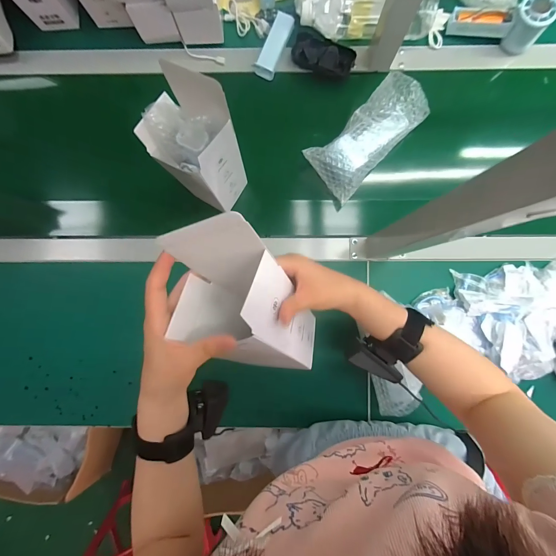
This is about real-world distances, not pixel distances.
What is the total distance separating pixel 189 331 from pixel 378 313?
20.4 cm

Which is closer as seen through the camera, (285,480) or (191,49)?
(285,480)

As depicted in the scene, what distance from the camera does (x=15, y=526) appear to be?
1.239 meters

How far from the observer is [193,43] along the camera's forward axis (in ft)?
1.716

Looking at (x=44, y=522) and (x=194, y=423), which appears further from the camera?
(x=44, y=522)

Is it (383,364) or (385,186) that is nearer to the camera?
(383,364)

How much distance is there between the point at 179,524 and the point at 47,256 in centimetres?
52.7

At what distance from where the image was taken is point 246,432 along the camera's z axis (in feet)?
3.720

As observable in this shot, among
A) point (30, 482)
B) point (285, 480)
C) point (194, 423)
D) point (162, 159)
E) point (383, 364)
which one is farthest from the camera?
point (30, 482)

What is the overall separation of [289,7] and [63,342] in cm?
81.8

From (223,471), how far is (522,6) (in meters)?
1.470

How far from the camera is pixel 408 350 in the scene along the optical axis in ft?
1.020

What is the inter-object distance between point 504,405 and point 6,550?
195.4 centimetres

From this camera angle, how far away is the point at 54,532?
125.7 centimetres

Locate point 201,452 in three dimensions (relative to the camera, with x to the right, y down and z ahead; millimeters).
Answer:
(-284, 651, 1062)

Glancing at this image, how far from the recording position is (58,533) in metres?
1.265

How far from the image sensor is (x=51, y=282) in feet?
2.091

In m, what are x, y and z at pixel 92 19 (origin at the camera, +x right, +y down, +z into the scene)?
(-0.335, -0.469, 0.515)

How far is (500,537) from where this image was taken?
113 mm

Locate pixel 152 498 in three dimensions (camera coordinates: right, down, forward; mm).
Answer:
(-133, 234, 302)

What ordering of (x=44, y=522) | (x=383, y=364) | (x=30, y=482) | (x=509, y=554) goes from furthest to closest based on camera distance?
(x=44, y=522), (x=30, y=482), (x=383, y=364), (x=509, y=554)

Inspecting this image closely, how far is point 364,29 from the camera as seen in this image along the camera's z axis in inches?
19.93

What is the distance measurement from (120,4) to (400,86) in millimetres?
483
